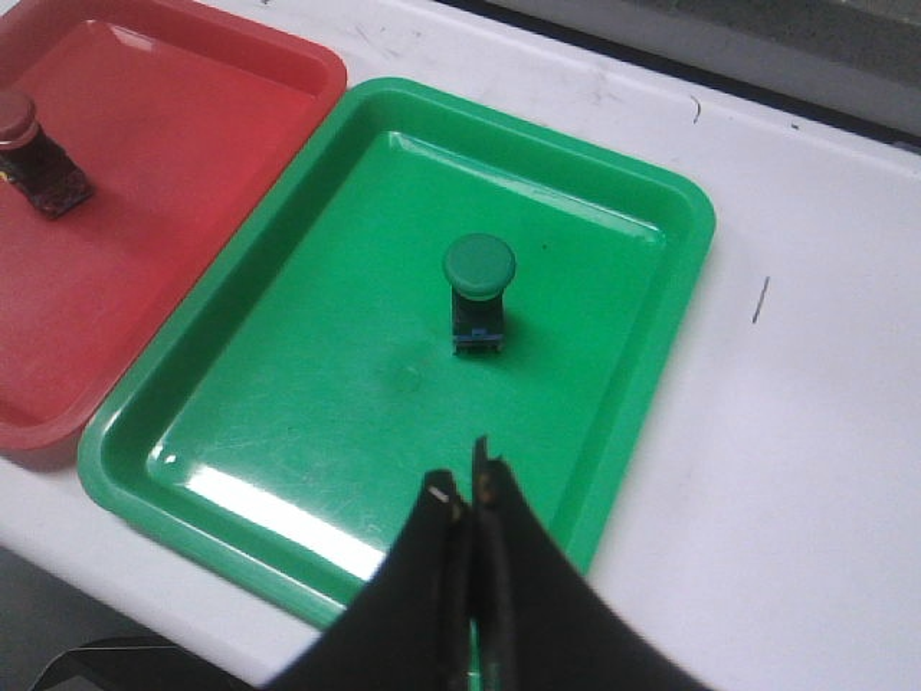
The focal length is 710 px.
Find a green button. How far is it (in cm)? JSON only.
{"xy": [478, 259], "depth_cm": 36.6}
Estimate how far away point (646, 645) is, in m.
0.067
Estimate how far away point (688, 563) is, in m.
0.369
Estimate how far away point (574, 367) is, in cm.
42.0
